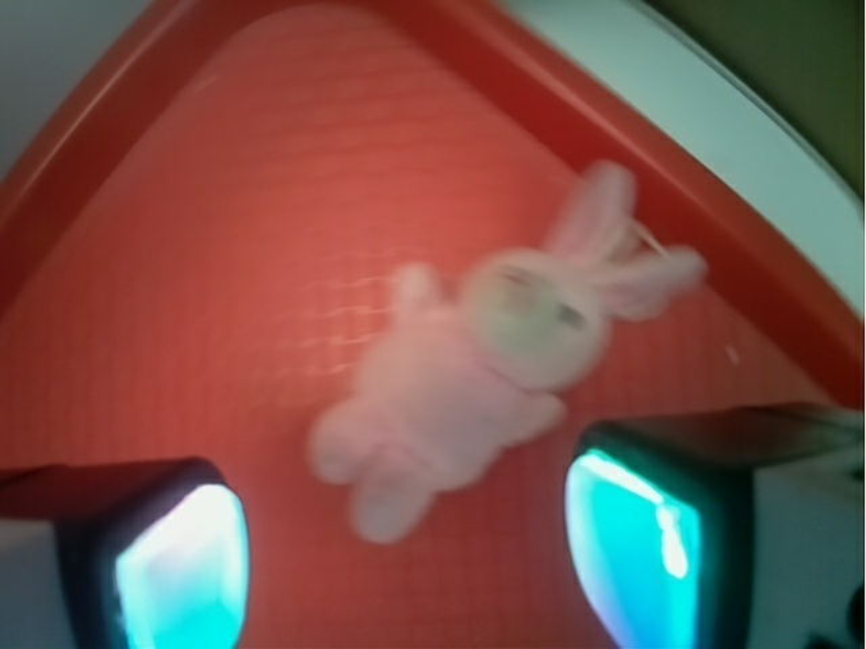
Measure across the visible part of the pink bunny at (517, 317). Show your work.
Real size: about 12.4 cm
Edge pixels: (313, 467), (639, 228)
Size in pixels = sqrt((639 - 313)^2 + (467 - 228)^2) = 404 px
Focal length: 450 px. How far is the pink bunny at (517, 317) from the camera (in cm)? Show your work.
Distance from the camera = focal length * real size / size in pixels = 450 * 12.4 / 404 = 13.8 cm
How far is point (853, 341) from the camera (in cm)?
11.7
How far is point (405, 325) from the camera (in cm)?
13.8
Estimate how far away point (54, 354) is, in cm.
14.2
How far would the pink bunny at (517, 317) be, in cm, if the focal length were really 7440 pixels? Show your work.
Distance from the camera = focal length * real size / size in pixels = 7440 * 12.4 / 404 = 228.4 cm
